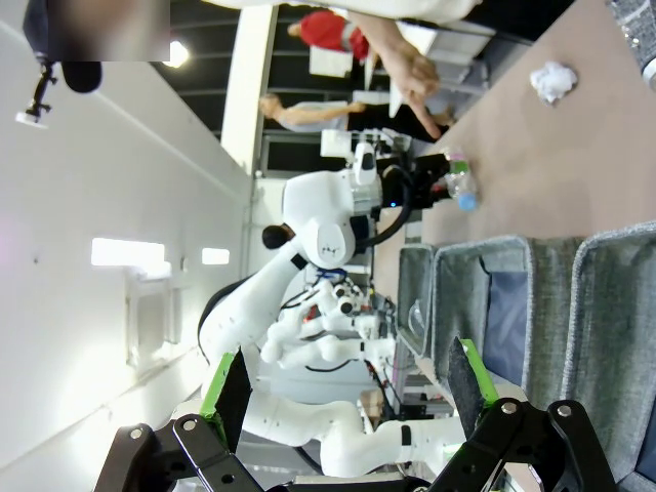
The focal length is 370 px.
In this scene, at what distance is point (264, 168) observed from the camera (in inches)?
250.79

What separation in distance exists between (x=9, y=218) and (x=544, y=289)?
6.500 feet

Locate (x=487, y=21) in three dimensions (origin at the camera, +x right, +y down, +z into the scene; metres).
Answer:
(0.280, -0.407, 0.519)

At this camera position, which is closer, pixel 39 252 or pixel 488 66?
pixel 39 252

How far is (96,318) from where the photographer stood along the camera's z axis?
2.090 metres

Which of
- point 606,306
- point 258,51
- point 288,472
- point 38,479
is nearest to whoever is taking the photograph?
point 606,306

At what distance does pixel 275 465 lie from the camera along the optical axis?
4025 millimetres

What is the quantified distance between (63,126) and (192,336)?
2746 mm

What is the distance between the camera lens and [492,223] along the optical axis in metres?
0.581

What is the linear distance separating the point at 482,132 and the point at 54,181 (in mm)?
2040

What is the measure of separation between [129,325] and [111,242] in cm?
65.3

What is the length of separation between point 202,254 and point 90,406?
96.12 inches

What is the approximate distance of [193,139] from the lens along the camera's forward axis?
369.2 centimetres

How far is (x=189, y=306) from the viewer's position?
3763mm

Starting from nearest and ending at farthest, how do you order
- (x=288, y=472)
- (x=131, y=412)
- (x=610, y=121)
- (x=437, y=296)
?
1. (x=610, y=121)
2. (x=437, y=296)
3. (x=131, y=412)
4. (x=288, y=472)

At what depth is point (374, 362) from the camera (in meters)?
1.982

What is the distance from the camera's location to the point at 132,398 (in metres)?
2.486

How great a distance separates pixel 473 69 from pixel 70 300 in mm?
3414

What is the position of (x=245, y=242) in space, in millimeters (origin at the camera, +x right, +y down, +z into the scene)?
(-1353, -224, 6224)

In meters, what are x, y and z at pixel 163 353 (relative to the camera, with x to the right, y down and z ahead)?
(-1.473, 0.883, 3.118)

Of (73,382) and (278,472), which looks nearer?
(73,382)

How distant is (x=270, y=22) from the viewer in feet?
18.236

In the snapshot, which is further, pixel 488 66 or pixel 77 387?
pixel 488 66
